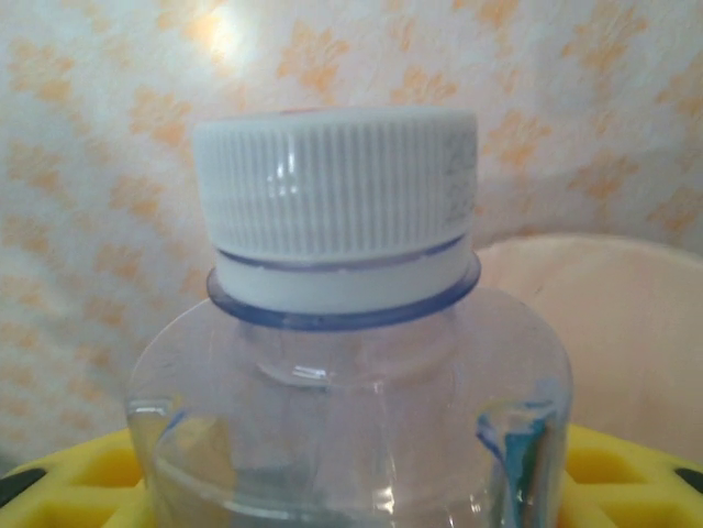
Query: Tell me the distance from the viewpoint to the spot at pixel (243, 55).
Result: ~33.5 cm
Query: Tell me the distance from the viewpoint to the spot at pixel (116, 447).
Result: ~7.0 cm
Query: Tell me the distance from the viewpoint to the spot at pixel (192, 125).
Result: ~37.2 cm
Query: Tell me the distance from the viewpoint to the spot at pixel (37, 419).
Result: ~68.3 cm
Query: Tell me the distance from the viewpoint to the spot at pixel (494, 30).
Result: ~32.0 cm
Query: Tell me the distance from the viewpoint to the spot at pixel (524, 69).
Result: ~33.7 cm
